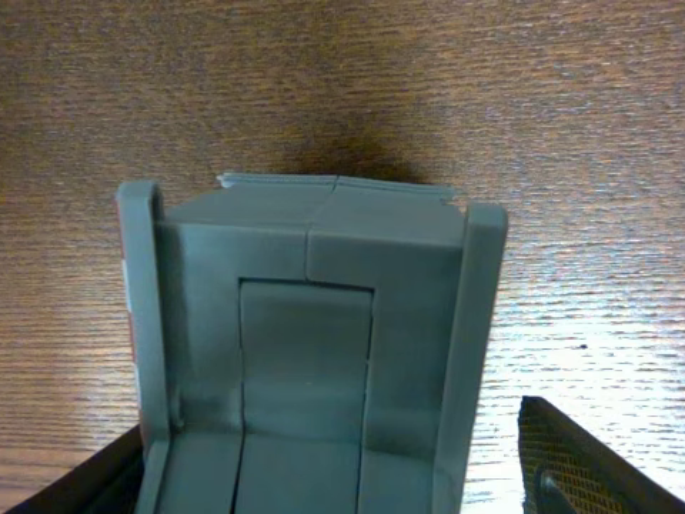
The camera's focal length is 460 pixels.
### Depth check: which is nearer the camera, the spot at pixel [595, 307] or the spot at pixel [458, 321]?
the spot at pixel [458, 321]

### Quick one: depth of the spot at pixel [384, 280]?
6.1 centimetres

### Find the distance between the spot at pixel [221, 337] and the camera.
6.5 centimetres

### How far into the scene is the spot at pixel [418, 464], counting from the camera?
6.9 centimetres

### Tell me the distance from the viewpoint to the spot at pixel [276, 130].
11.6 centimetres

